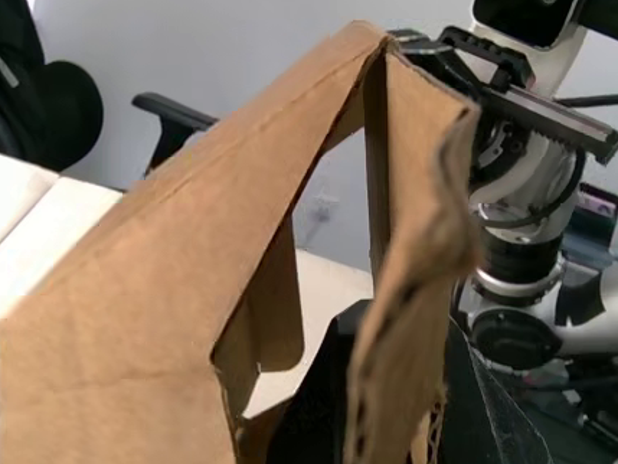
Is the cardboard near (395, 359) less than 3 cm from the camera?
No

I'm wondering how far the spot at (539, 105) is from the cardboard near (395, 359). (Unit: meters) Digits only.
0.174

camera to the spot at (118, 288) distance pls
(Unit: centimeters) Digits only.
5.6

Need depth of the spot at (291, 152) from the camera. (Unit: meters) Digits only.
0.062

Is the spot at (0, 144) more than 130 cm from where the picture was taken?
No

